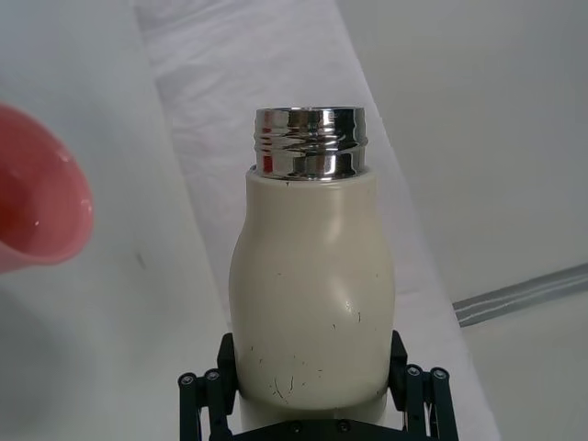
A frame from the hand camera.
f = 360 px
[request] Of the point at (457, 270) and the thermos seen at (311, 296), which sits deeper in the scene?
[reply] point at (457, 270)
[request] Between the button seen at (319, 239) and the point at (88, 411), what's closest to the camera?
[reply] Not in frame.
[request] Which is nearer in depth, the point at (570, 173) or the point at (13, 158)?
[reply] point at (13, 158)
